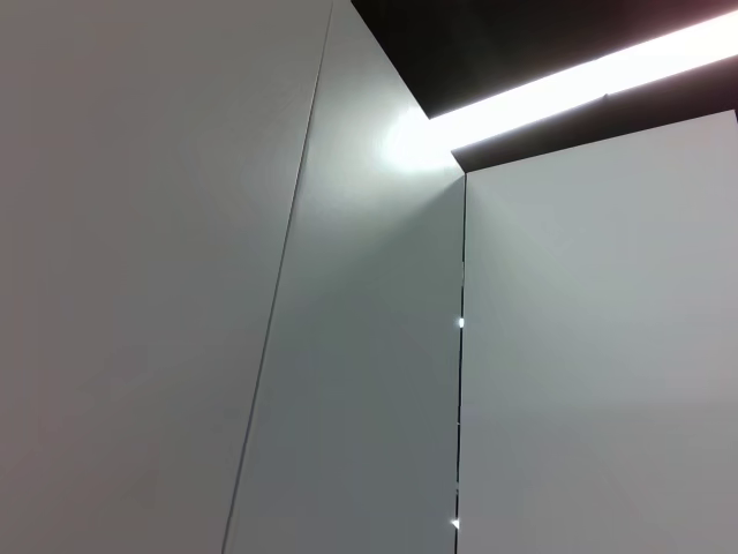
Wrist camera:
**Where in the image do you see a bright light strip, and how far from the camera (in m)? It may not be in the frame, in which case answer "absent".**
(578, 84), 2.48 m

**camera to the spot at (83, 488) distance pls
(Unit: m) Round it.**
0.42 m

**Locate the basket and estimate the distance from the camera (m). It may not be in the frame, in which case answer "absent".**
absent

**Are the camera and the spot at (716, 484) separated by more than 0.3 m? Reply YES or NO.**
YES

